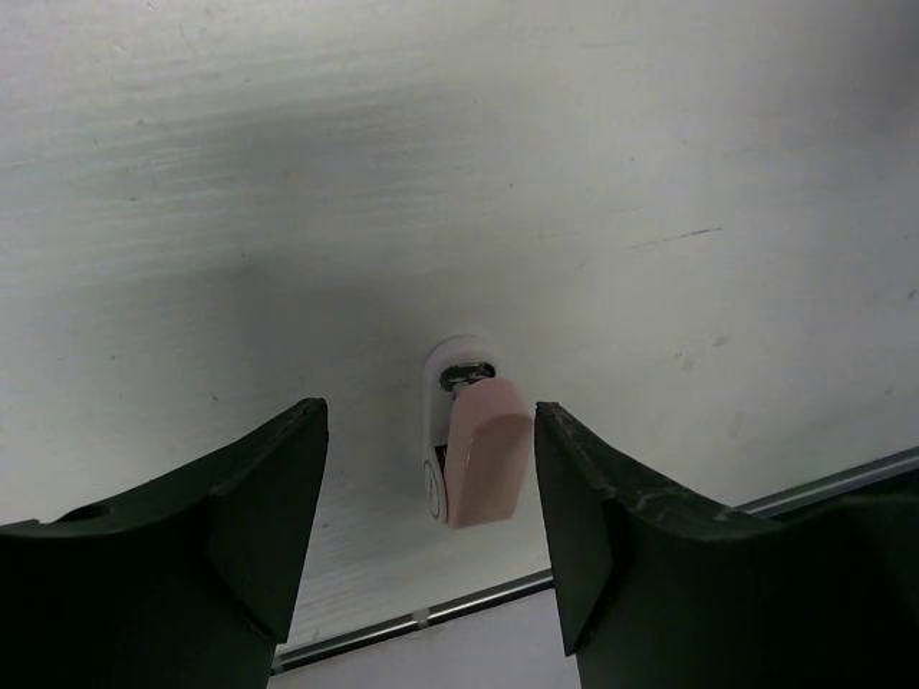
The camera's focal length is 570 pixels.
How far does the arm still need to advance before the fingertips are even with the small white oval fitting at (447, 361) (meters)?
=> about 0.035 m
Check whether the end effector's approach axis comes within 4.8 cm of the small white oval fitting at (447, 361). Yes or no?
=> yes
